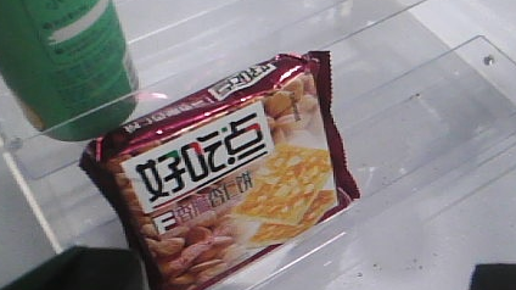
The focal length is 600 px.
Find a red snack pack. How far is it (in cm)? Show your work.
Pixel: (218, 177)
Opposite edges: (124, 228), (332, 118)
Size in the image = √((332 - 124)² + (228 - 118)²) = 235 px
True size ≈ 13.6 cm
Distance = focal length · true size / size in the image = 600 · 13.6 / 235 = 34.7 cm
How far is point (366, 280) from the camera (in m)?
0.397
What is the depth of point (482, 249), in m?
0.410
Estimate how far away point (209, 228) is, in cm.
34.6
